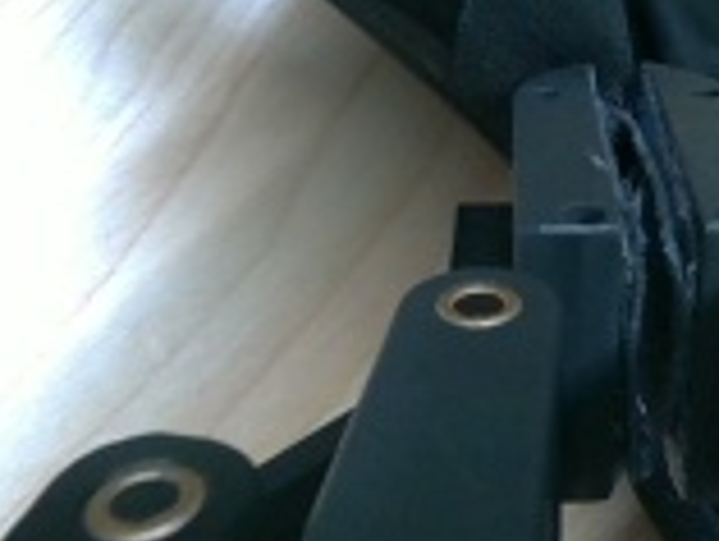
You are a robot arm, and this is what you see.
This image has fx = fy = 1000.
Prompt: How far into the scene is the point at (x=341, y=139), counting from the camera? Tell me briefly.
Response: 16.6 centimeters, roughly.

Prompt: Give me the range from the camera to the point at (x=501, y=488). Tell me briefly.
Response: About 6.0 centimeters.

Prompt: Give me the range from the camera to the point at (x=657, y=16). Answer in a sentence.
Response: The camera is 17.0 centimeters from the point at (x=657, y=16).

